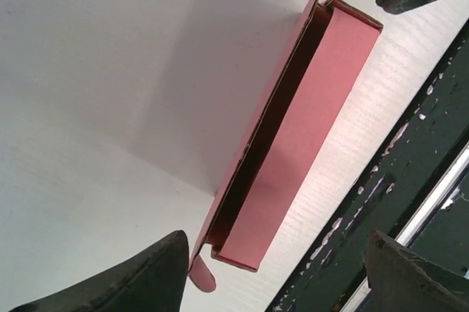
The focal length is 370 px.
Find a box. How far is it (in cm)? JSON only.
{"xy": [337, 32], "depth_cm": 14.8}
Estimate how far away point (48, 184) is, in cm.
23.6
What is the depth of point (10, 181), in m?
0.233
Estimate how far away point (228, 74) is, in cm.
22.5
